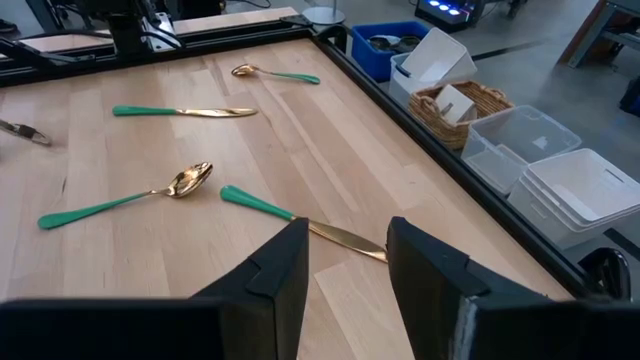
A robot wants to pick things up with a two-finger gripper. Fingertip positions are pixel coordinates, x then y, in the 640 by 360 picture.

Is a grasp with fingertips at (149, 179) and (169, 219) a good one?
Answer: No

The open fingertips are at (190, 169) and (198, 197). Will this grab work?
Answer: Yes

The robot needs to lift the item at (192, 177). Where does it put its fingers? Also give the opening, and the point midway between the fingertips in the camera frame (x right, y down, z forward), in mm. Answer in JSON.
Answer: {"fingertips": [[192, 163], [198, 204]], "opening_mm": 74, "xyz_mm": [-160, 3, 419]}

